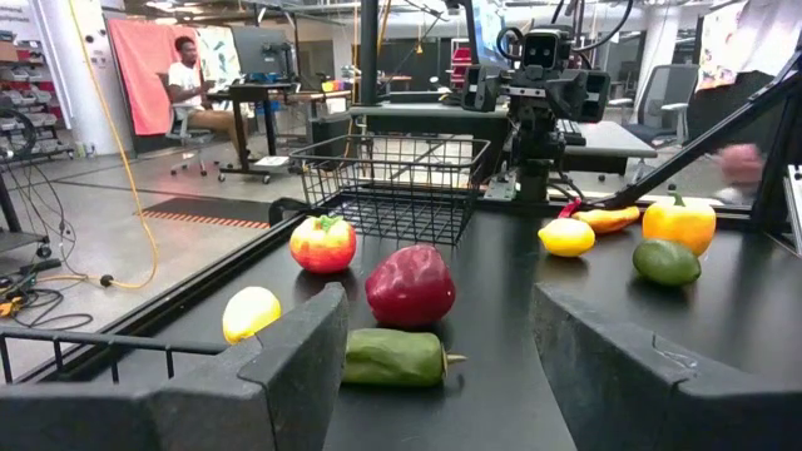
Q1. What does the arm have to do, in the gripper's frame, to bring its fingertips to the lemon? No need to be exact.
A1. 15 cm left, 14 cm down and 21 cm forward.

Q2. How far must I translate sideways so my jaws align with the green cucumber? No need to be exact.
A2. 2 cm left.

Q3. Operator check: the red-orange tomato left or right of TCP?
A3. Left.

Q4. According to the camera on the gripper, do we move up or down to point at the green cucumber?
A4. Down.

